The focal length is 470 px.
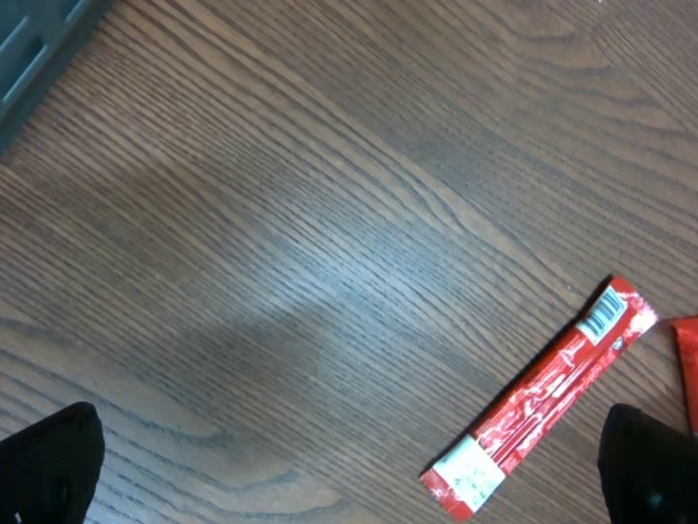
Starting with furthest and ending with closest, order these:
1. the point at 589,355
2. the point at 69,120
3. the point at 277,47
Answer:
the point at 589,355, the point at 277,47, the point at 69,120

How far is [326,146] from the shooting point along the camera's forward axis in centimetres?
23.3

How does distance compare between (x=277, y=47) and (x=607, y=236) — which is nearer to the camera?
(x=277, y=47)

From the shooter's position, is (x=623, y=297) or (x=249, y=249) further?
(x=623, y=297)

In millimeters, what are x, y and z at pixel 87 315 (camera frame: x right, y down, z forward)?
(-115, 23, 206)

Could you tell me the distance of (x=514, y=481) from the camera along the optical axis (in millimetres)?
250

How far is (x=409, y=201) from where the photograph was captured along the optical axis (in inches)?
9.52

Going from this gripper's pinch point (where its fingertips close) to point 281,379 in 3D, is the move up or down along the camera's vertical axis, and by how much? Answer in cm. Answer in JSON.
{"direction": "down", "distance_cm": 2.2}

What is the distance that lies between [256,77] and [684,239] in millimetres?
262

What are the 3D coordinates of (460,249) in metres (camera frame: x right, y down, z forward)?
(0.058, -0.006, 0.247)

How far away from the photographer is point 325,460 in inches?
8.98

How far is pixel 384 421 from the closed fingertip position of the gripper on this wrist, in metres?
0.149

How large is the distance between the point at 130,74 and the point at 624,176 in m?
0.268

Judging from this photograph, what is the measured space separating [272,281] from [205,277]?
3.1 centimetres

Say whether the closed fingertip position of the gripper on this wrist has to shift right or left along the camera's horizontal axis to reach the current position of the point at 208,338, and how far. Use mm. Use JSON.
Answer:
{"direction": "left", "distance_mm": 63}

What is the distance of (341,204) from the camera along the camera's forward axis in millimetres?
233

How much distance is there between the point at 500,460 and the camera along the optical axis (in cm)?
24.0

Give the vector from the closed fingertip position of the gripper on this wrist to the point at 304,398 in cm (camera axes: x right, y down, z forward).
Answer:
(-2.0, 3.1, 13.2)

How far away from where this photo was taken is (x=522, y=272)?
0.255 meters

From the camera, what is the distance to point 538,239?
258 millimetres

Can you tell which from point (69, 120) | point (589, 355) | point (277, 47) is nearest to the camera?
point (69, 120)

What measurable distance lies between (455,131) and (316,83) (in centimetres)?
7.7

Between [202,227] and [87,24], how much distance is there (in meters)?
0.097

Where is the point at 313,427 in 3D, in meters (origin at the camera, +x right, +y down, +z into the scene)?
(-0.017, 0.080, 0.227)

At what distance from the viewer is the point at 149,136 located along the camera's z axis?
214 millimetres

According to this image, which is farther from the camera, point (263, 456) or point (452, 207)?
point (452, 207)

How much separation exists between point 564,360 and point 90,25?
0.916 ft
